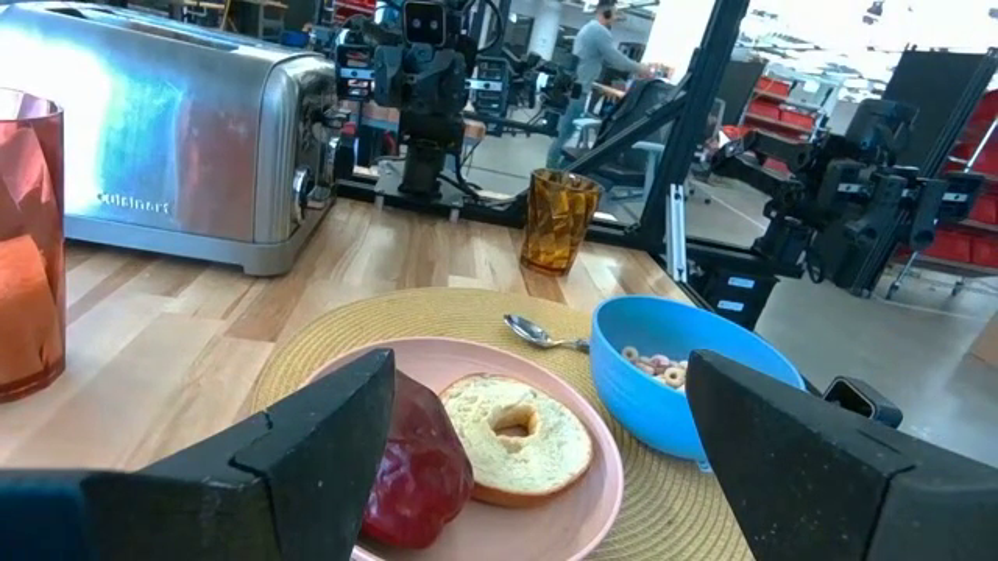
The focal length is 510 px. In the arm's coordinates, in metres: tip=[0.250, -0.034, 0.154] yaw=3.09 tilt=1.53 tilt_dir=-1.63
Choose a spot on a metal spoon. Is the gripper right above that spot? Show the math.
Metal spoon: pixel (524, 328)
Spot straight below the gripper: below the picture
Error right in the picture: about 0.040 m
Error up in the picture: about 0.325 m
Picture right, in the arm's axes = (cos(yaw), sin(yaw)) = (cos(3.09), sin(3.09)) = (-0.999, 0.052)
Picture up, in the arm's axes = (-sin(yaw), cos(yaw)) = (-0.052, -0.999)
Move = error right * picture right + error up * picture up = 0.040 * (-0.999, 0.052) + 0.325 * (-0.052, -0.999) = (-0.057, -0.323) m
Target = tip + move = (0.250, -0.034) + (-0.057, -0.323) = (0.193, -0.357) m
Length of the move = sqrt((-0.057)^2 + (-0.323)^2) = 0.328 m
Lined up (within 0.02 m)? 0.328 >= 0.02, so no
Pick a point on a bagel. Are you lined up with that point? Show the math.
Bagel: pixel (527, 466)
Spot straight below the gripper: below the picture
Error right in the picture: about 0.033 m
Error up in the picture: about 0.132 m
Picture right, in the arm's axes = (cos(yaw), sin(yaw)) = (cos(3.09), sin(3.09)) = (-0.999, 0.052)
Picture up, in the arm's axes = (-sin(yaw), cos(yaw)) = (-0.052, -0.999)
Move = error right * picture right + error up * picture up = 0.033 * (-0.999, 0.052) + 0.132 * (-0.052, -0.999) = (-0.040, -0.130) m
Target = tip + move = (0.250, -0.034) + (-0.040, -0.130) = (0.210, -0.164) m
Length of the move = sqrt((-0.040)^2 + (-0.130)^2) = 0.136 m
Lined up (within 0.02 m)? 0.136 >= 0.02, so no
